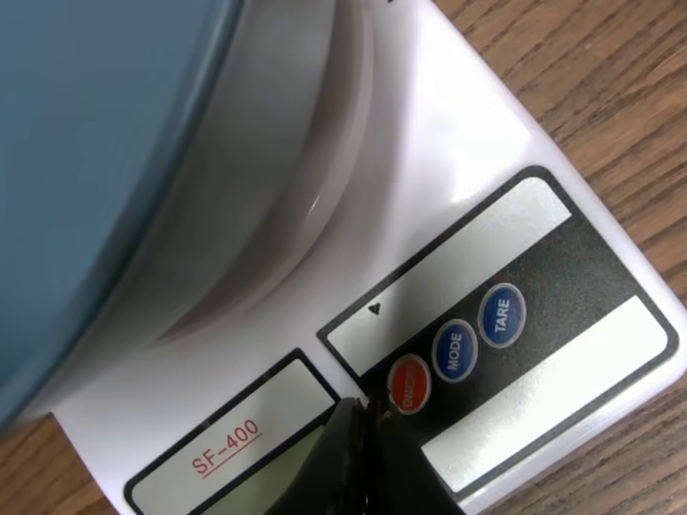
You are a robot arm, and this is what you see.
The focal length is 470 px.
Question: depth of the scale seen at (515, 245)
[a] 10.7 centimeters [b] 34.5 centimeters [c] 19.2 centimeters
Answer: [a]

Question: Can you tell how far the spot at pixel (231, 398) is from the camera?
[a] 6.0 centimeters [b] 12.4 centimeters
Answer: [b]

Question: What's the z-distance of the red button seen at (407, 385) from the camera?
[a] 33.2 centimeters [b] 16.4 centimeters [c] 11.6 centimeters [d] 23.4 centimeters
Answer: [c]

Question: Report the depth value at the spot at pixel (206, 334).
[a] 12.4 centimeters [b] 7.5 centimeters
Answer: [a]

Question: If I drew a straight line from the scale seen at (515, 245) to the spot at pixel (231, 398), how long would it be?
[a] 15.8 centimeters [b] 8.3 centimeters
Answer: [b]

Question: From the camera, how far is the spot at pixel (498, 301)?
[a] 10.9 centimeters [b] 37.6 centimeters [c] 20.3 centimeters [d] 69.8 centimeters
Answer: [a]

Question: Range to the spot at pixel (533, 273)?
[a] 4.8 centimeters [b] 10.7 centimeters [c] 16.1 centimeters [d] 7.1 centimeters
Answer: [b]

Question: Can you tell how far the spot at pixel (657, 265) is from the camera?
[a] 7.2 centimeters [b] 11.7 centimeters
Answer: [b]

